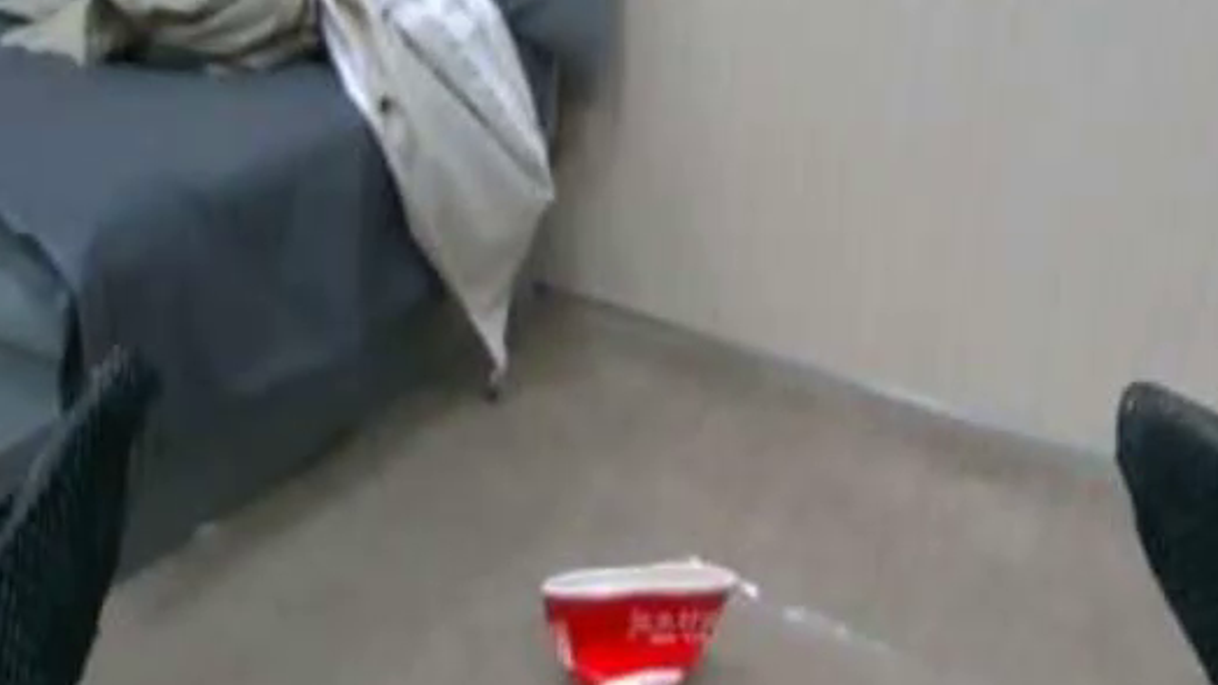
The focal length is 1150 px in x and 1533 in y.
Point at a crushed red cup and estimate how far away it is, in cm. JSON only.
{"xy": [632, 627], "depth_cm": 93.3}
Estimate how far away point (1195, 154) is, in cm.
118.3
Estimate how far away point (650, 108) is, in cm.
147.3
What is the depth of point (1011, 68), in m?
1.25
